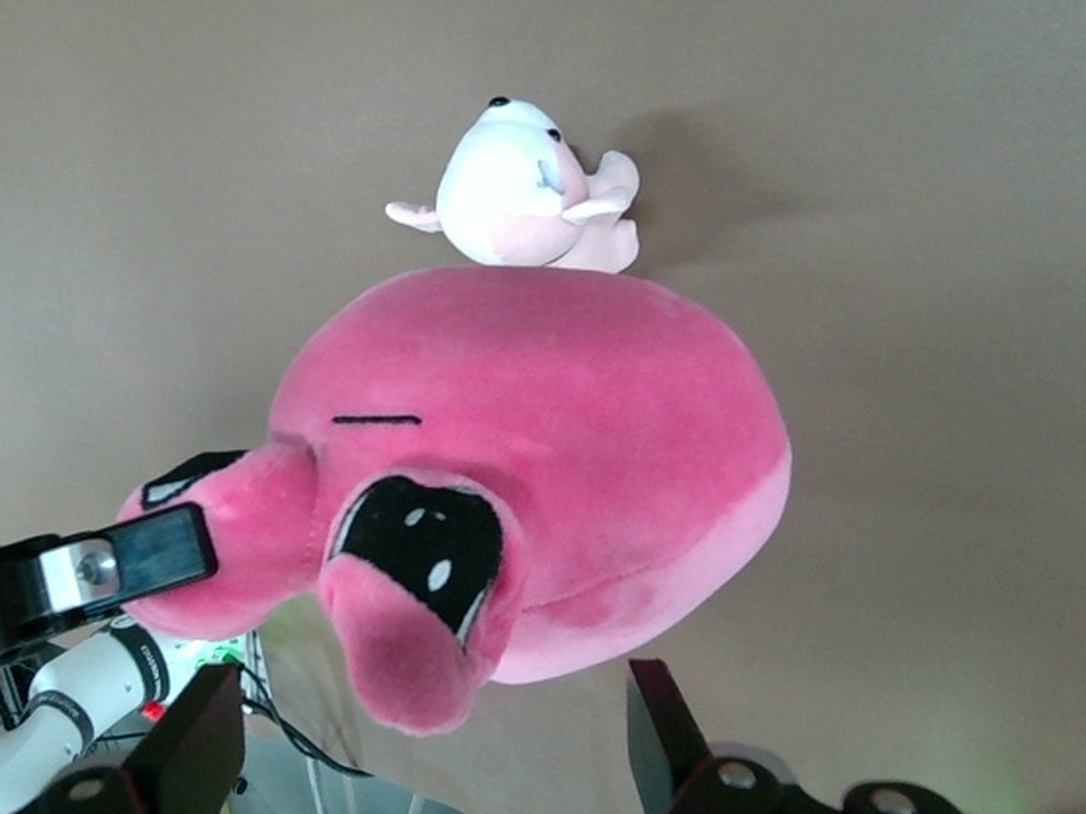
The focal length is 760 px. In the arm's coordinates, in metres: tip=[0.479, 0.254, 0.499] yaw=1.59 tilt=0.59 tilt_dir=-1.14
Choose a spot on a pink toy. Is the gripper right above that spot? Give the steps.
Pink toy: pixel (515, 466)
Going straight down, the gripper lands at: (489, 625)
Offset right in the image: about -0.014 m, after correcting for the viewing angle (in raw pixels, the point is right of the landing spot)
Offset up in the image: about 0.023 m
Image right, in the arm's axes = (cos(yaw), sin(yaw)) = (cos(1.59), sin(1.59)) = (-0.019, 1.000)
Image up, in the arm's axes = (-sin(yaw), cos(yaw)) = (-1.000, -0.019)
Move = offset right * image right + offset up * image up = -0.014 * (-0.019, 1.000) + 0.023 * (-1.000, -0.019) = (-0.023, -0.014) m
New position = tip + move = (0.479, 0.254) + (-0.023, -0.014) = (0.456, 0.240) m
Length of the move = sqrt((-0.023)^2 + (-0.014)^2) = 0.027 m
Lined up (within 0.02 m)? 0.027 >= 0.02, so no
